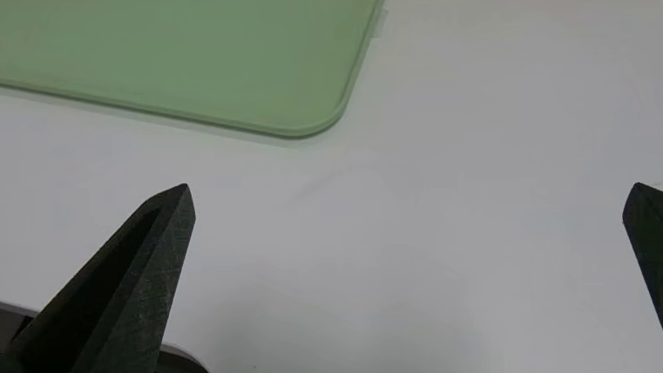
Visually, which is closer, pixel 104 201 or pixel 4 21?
pixel 104 201

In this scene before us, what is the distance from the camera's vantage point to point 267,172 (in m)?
0.36

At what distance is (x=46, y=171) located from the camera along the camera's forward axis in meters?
0.37

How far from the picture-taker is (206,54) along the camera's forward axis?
41.9cm

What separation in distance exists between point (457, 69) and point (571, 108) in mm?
81

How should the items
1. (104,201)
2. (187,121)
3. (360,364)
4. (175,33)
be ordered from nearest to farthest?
(360,364) < (104,201) < (187,121) < (175,33)

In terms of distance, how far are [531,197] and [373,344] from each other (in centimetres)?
13.2

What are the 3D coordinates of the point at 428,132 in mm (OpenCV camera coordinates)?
(63, -34, 367)

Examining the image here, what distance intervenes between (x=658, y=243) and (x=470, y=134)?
26.8 cm

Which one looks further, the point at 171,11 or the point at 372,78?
the point at 171,11

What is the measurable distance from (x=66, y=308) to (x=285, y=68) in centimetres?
33.8

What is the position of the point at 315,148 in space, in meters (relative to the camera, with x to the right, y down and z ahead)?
(-0.010, -0.024, 0.366)

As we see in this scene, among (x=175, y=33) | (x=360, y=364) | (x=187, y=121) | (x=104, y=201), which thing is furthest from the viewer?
(x=175, y=33)

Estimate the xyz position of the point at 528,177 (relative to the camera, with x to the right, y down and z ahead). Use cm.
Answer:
(12.1, -0.5, 34.3)

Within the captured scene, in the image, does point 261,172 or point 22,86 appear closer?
point 261,172

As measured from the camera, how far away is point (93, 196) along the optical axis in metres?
0.36

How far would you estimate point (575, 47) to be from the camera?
40.4 centimetres

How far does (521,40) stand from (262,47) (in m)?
0.19

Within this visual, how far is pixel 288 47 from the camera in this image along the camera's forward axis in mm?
418

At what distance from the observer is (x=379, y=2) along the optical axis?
439 mm

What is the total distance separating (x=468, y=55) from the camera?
0.40 meters

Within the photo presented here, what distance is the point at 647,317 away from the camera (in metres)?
0.29

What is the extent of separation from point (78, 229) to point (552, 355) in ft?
0.91
